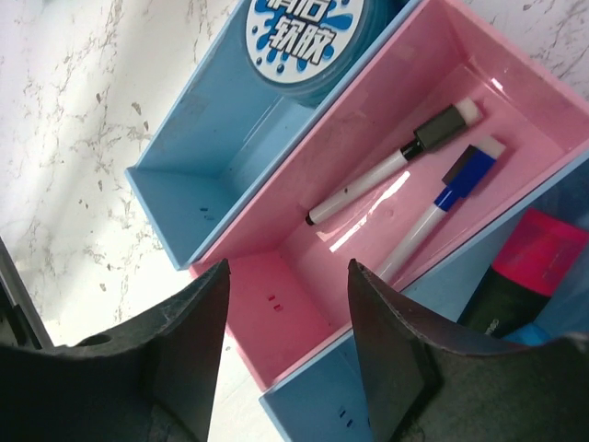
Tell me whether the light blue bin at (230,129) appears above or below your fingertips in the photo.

above

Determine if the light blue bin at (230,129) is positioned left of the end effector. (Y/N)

Y

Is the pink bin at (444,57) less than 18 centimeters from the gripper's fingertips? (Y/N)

Y

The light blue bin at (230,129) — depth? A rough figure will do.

24 centimeters

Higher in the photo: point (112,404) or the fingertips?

the fingertips

